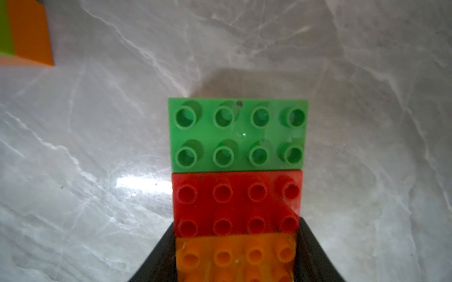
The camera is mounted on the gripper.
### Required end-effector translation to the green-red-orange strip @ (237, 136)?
Right 0.005 metres; up 0.057 metres; forward 0.002 metres

